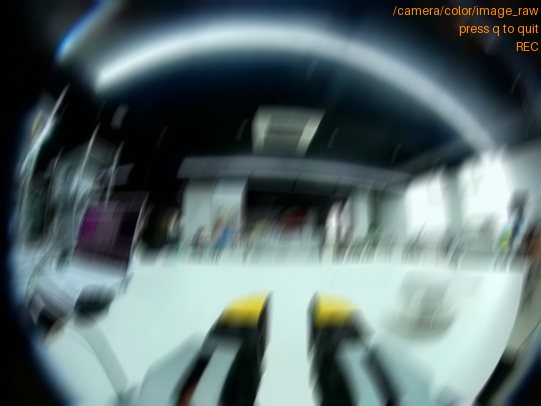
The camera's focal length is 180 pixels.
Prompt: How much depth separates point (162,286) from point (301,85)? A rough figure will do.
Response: 1.3 m.

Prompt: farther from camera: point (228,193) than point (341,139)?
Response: yes

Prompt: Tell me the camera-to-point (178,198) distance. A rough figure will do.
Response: Looks like 4.9 m.

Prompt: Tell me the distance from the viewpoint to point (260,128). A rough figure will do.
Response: Around 2.4 m.

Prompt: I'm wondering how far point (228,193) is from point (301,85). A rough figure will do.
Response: Roughly 3.1 m.

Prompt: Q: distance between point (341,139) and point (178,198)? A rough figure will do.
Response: They're about 4.9 m apart.

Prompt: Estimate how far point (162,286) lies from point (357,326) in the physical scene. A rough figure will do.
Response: About 0.5 m.

